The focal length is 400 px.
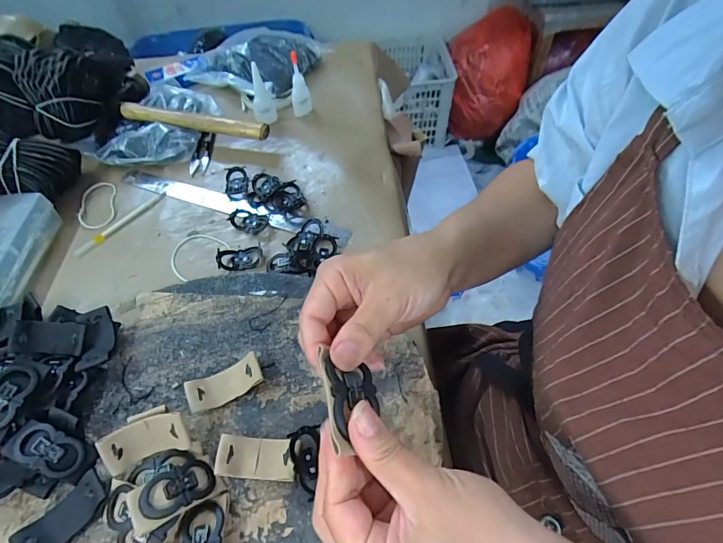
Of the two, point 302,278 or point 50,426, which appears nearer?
point 50,426

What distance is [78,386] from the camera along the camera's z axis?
322mm

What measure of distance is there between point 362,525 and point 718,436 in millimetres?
159

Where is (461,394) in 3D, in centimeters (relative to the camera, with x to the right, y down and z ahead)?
(9.7, 12.0, 39.5)

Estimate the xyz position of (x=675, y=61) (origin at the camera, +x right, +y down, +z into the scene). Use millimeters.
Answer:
(150, -101, 191)

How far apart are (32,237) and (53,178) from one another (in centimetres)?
8.0

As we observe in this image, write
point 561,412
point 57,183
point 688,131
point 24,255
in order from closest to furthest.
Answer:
1. point 688,131
2. point 561,412
3. point 24,255
4. point 57,183

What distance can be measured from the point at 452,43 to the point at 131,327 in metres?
1.37

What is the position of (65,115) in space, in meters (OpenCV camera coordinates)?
(-0.355, -0.188, 0.478)

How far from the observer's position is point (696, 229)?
0.18 metres

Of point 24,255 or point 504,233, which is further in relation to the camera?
point 24,255

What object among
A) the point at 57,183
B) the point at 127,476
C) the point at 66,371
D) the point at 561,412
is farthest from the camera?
the point at 57,183

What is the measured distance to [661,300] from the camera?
0.641ft

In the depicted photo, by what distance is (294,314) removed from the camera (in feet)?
1.23

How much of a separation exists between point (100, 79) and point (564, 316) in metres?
0.58

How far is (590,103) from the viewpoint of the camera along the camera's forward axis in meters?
0.28

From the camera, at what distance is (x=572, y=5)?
114.4 cm

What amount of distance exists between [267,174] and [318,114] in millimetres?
144

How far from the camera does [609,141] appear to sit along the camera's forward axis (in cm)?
26.3

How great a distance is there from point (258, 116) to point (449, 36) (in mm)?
1174

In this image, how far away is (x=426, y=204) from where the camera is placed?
4.167ft

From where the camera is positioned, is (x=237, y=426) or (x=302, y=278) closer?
(x=237, y=426)

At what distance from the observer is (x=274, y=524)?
0.28 meters
